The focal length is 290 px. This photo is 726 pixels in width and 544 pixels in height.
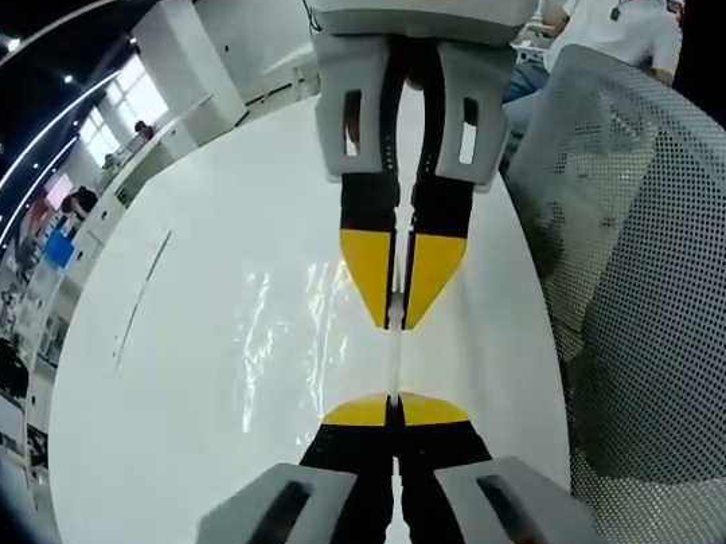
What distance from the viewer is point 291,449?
0.191 metres

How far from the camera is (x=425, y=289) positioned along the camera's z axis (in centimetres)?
15.3

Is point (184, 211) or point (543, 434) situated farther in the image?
point (184, 211)

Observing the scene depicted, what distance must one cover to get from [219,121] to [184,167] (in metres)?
3.213

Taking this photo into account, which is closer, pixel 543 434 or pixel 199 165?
pixel 543 434

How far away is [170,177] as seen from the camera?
30.29 inches

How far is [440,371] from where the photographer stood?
0.627 ft

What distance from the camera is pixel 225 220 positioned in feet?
1.370

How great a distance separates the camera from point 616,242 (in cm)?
13.4

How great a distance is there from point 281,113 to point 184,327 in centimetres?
61.5

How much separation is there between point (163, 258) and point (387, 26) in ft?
1.736

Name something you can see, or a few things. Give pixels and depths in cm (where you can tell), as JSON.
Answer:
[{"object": "white table", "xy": [180, 380], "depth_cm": 26.5}, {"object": "white shirt", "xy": [625, 20]}, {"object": "clear plastic zip bag", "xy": [288, 349]}, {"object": "grey mesh chair", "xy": [663, 286]}, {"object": "tabletop", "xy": [140, 294]}]

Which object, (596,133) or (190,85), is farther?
(190,85)

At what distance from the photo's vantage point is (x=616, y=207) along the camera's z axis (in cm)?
13.2

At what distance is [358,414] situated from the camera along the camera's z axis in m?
0.099

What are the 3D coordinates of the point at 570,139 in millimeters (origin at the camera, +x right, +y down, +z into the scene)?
(170, -110, 171)

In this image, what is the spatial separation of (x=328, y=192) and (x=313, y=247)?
9.2cm

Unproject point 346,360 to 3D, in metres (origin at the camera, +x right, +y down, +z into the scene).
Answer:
(-0.014, 0.071, 0.221)
